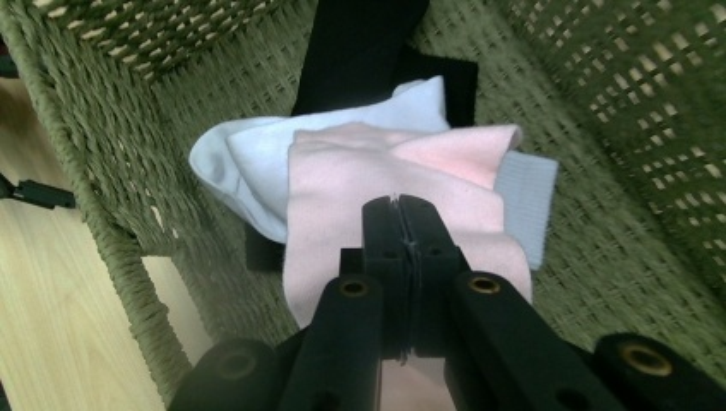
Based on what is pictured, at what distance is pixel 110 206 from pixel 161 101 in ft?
0.48

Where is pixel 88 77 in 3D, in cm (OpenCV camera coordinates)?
(-14.9, -6.9, 20.0)

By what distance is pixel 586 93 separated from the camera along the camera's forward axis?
0.23 meters

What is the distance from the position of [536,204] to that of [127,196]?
224 millimetres

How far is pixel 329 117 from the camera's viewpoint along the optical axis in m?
0.23

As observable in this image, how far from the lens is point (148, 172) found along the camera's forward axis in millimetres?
208

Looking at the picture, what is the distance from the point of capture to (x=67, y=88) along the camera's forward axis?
0.580 ft

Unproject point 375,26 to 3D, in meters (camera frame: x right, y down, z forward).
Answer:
(0.009, -0.119, 0.248)

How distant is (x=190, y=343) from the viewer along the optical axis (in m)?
0.26

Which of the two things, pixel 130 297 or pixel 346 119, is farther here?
pixel 346 119

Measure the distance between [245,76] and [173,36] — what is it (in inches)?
2.02

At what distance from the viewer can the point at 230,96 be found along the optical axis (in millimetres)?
271

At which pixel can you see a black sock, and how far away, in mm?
(360, 52), 246 mm

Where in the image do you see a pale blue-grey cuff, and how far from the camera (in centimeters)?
(528,197), 22.7 centimeters

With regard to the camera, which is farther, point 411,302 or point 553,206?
point 553,206

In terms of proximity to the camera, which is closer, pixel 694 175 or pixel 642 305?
pixel 694 175

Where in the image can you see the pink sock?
(343, 197)

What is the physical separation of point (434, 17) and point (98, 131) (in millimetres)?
219

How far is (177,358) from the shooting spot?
144mm

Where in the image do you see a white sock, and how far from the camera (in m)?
[240, 161], 0.220 m

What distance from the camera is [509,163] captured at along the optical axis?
0.771ft
